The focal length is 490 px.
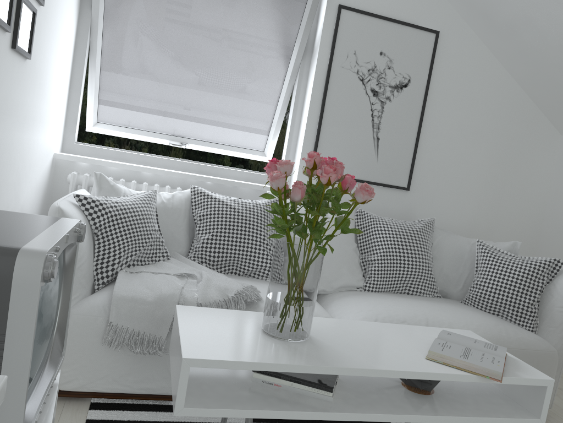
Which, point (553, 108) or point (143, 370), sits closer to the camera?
point (143, 370)

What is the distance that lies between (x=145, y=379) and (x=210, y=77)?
1.99 meters

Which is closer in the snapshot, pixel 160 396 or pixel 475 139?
pixel 160 396

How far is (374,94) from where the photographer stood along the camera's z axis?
318 cm

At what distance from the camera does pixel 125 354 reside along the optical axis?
1.93m

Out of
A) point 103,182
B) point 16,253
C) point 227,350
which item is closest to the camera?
point 16,253

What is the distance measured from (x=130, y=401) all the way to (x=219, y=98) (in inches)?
79.6

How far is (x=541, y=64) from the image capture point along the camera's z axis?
3107mm

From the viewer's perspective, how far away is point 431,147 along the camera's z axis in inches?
131

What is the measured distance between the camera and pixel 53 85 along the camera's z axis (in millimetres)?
2448

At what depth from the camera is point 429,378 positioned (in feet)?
4.83

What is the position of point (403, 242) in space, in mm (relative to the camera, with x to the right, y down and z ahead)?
(691, 173, 2767)

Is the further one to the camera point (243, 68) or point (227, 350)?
point (243, 68)

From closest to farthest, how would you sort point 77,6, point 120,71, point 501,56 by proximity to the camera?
point 77,6 < point 120,71 < point 501,56

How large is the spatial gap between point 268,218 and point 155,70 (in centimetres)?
128

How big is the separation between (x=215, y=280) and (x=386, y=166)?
5.30ft

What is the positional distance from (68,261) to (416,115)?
2664mm

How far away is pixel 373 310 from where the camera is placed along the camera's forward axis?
92.5 inches

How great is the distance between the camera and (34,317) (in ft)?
2.51

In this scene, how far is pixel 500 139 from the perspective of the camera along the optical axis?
3464 millimetres

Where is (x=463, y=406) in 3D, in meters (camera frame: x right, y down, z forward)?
(0.60, 0.64, 1.60)

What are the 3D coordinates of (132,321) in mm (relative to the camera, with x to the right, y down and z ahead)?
(-577, 428, 1891)

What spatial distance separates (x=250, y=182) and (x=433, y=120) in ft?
4.30
